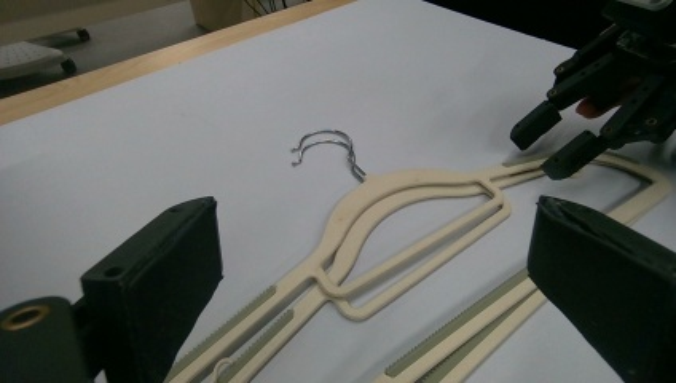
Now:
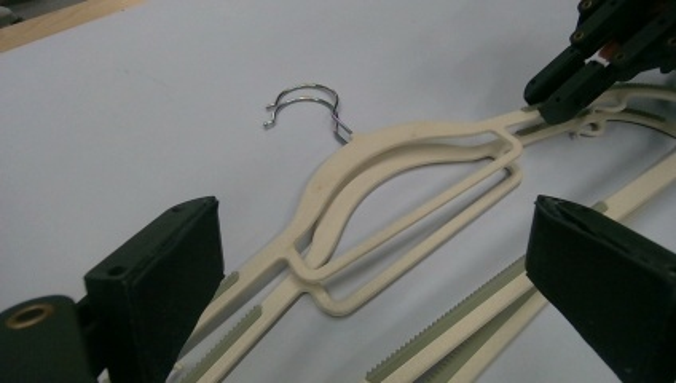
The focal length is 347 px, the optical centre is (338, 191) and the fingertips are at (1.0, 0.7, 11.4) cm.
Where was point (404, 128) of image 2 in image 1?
[409, 173]
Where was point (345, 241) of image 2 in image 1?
[362, 262]
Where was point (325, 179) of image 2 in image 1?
[345, 211]
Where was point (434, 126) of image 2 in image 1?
[434, 174]
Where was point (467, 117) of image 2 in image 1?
[464, 168]
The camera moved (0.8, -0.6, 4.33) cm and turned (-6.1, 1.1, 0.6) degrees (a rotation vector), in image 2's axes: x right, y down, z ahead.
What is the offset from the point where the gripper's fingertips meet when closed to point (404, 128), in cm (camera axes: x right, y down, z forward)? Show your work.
In image 1: (409, 173)
Lens distortion: small
Corrected for the turn = (409, 173) rotated by (6.1, -1.1, -0.6) degrees = (402, 135)
Parallax in y = 135 - 128 = 7 px, too small to triangulate
Estimated depth ~ 23.3 cm
Right of the camera = (x - centre x) * depth / focal length = (404 - 338) * 23.3 / 347 = 4.4 cm
Down from the camera = (y - centre y) * depth / focal length = (128 - 191) * 23.3 / 347 = -4.2 cm
Offset = (right, down, depth) - fingertips = (4.4, -4.2, 23.3) - (1.0, 0.7, 11.4) = (3.4, -4.9, 11.9) cm
Would closing now pinch that exact spot? no
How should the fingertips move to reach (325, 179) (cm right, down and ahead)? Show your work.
In image 1: (345, 211)
Lens distortion: small, but the shift is too small to rely on once the turn is undone
Estimated depth ~ 20.9 cm
Right of the camera = (x - centre x) * depth / focal length = (325 - 338) * 20.9 / 347 = -0.8 cm
Down from the camera = (y - centre y) * depth / focal length = (179 - 191) * 20.9 / 347 = -0.7 cm
Offset = (right, down, depth) - fingertips = (-0.8, -0.7, 20.9) - (1.0, 0.7, 11.4) = (-1.8, -1.4, 9.5) cm
Would closing now pinch that exact spot? no
